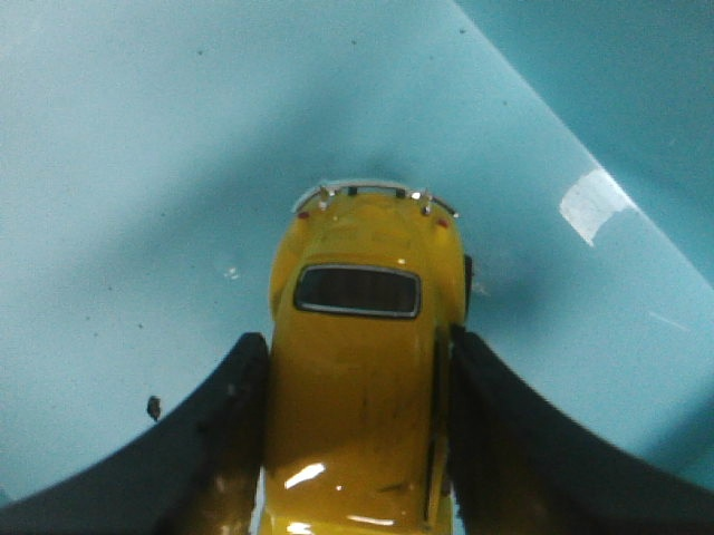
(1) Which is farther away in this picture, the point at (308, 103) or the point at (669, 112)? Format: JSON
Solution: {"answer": "point at (308, 103)"}
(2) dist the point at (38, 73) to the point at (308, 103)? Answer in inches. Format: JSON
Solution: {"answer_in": 3.4}
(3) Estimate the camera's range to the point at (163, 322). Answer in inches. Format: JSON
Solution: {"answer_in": 7.3}
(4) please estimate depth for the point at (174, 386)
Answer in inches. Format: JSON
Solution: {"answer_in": 7.3}
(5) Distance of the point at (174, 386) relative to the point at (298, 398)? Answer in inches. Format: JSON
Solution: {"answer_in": 4.6}
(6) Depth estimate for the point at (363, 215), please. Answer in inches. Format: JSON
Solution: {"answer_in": 4.8}
